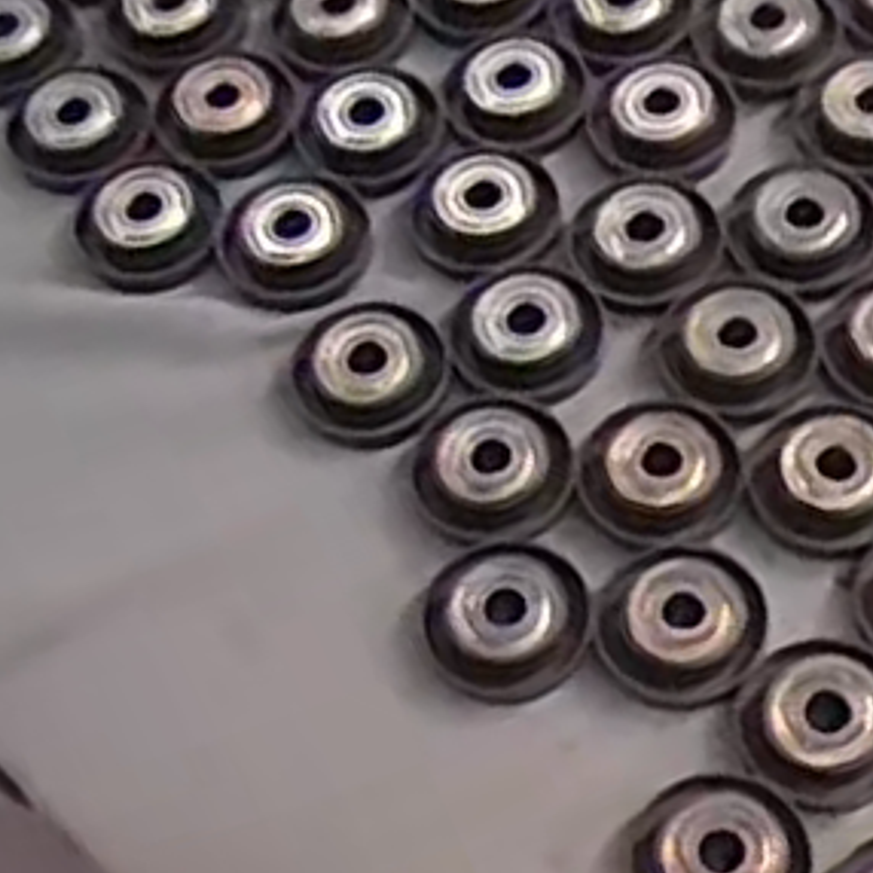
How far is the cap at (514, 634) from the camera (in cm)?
33.4
